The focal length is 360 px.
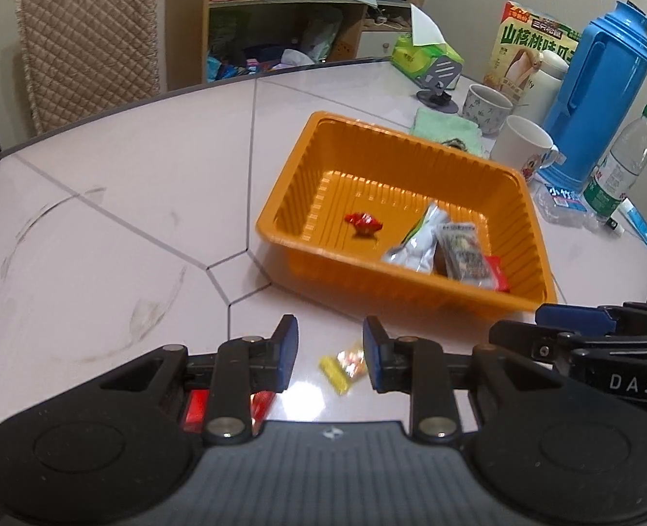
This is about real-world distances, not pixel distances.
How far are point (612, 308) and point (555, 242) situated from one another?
1.024ft

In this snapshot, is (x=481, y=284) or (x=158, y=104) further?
(x=158, y=104)

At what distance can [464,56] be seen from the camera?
1.134 meters

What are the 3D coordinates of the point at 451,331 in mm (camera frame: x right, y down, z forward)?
(120, 66, 324)

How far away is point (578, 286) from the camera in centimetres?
38.9

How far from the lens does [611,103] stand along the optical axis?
1.273ft

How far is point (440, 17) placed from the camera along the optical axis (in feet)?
3.662

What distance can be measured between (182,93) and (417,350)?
22.40 inches

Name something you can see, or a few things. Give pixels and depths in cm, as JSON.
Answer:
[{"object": "blue thermos", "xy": [598, 92], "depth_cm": 38.9}, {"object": "small red candy", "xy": [362, 226], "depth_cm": 36.4}, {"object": "tissue pack", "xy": [420, 53], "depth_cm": 63.0}, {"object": "silver packet", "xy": [418, 243], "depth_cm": 35.0}, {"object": "green cloth", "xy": [445, 130], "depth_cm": 50.8}, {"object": "quilted chair", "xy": [89, 39], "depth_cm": 71.4}]

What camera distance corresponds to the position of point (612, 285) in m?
0.402

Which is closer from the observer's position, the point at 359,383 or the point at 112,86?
the point at 359,383

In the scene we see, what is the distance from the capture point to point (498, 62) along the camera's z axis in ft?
1.931

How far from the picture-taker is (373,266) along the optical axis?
0.885 ft

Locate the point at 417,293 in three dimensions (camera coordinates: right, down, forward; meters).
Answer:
(0.083, 0.027, 0.312)

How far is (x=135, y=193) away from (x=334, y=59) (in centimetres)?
114.9

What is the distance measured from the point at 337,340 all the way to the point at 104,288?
21.7cm

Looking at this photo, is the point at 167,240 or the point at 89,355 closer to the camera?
the point at 89,355

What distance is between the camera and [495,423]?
0.193 feet
